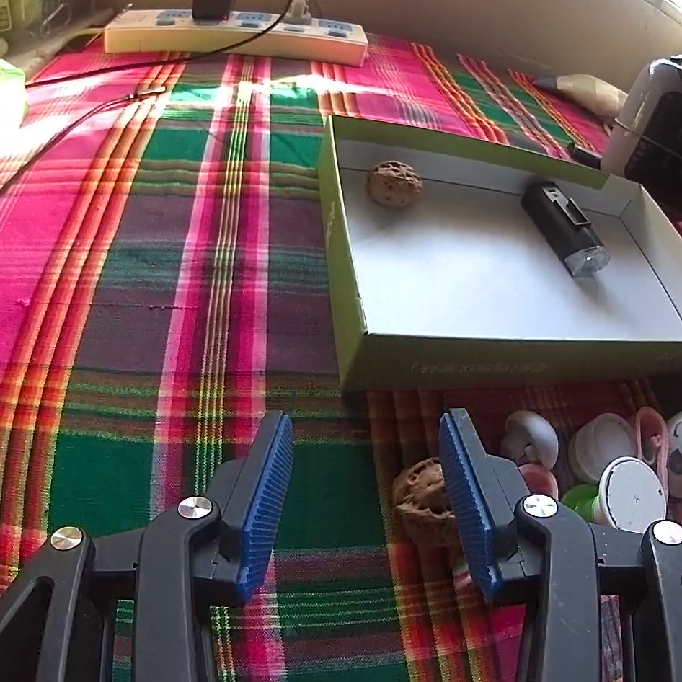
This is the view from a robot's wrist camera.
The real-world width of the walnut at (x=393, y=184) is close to 30 mm.
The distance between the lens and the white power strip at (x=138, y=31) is 312 mm.
